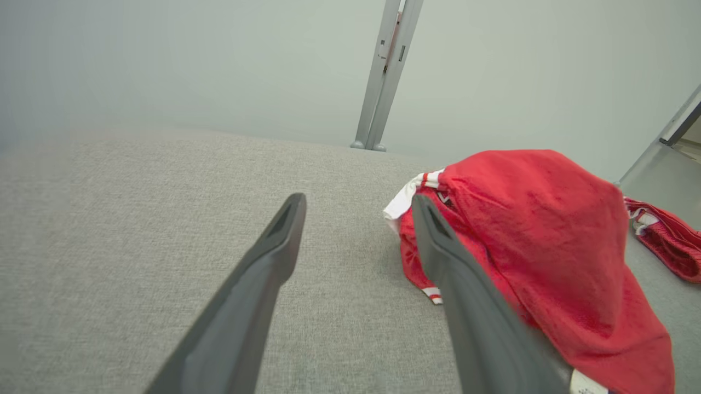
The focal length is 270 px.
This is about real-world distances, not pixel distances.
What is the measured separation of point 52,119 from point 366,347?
907 mm

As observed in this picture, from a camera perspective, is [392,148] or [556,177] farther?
[392,148]

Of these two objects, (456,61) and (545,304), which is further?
(456,61)

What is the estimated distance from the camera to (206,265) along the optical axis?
212 millimetres

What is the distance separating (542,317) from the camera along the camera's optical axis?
19.5cm

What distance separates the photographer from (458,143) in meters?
0.799

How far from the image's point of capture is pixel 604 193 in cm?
15.8

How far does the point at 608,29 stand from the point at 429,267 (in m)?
0.949

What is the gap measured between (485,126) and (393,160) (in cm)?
48.8

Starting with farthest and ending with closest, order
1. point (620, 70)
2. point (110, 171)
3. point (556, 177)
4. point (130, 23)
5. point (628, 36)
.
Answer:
point (620, 70) → point (628, 36) → point (130, 23) → point (110, 171) → point (556, 177)

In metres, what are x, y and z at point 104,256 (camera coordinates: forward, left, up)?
(0.202, 0.191, -0.053)

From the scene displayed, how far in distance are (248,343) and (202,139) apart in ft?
1.227

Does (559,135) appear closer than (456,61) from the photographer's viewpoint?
No

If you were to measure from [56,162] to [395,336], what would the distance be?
1.279 feet

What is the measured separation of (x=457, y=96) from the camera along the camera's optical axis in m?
0.712

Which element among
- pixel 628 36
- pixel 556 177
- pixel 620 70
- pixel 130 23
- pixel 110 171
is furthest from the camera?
pixel 620 70

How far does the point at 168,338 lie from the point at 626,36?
1.096m

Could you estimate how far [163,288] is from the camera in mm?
192

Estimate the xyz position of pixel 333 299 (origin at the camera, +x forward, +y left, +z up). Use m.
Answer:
(0.211, 0.013, -0.088)

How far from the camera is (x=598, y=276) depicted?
0.174 meters

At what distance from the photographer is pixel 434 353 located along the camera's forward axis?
195 millimetres

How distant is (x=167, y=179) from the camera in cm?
28.4

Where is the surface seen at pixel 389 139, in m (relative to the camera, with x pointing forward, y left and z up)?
(0.769, -0.115, 0.142)
